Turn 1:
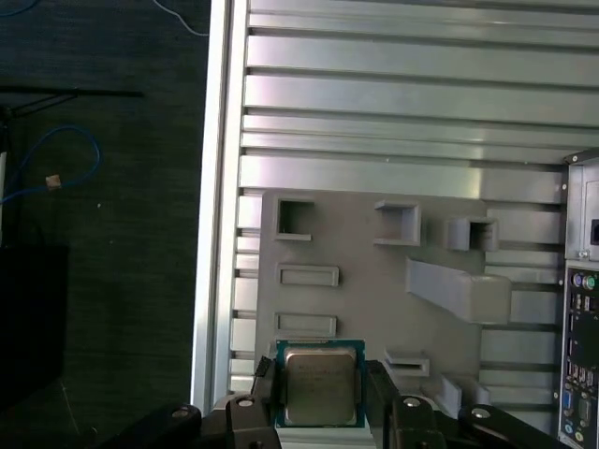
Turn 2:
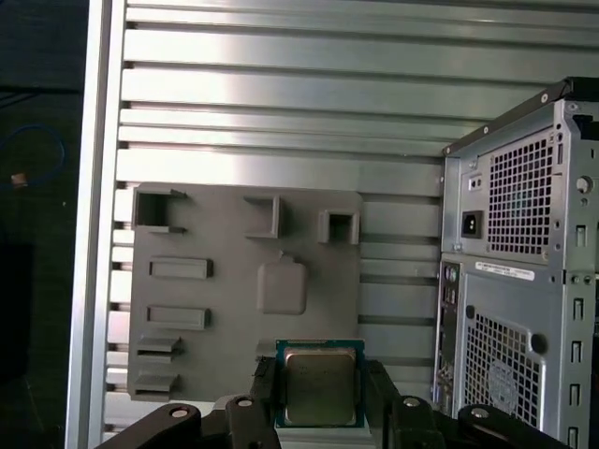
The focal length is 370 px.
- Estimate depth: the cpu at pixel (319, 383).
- 15.2 centimetres
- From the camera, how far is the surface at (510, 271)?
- 23.6 centimetres
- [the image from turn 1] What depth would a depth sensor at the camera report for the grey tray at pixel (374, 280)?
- 35.5 centimetres
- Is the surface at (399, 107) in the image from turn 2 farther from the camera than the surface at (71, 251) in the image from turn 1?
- no
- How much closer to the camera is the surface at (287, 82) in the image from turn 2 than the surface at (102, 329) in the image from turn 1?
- 83.3 centimetres
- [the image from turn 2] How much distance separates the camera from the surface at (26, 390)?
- 119.9 centimetres
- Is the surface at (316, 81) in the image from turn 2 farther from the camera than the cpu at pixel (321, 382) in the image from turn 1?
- yes
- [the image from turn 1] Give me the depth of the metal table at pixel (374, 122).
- 36.5 centimetres
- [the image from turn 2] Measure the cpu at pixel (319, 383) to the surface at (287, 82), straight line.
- 29.8 centimetres
